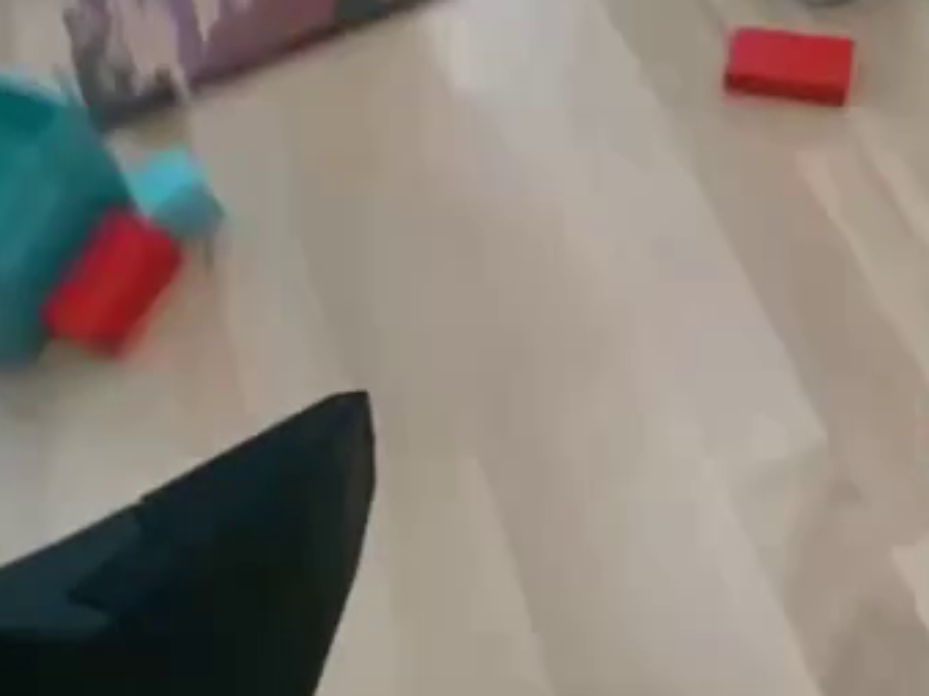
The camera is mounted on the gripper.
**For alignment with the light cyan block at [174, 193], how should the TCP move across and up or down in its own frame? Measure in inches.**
Left 7.8in; down 2.0in.

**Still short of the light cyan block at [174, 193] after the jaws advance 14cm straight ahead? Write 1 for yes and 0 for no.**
1

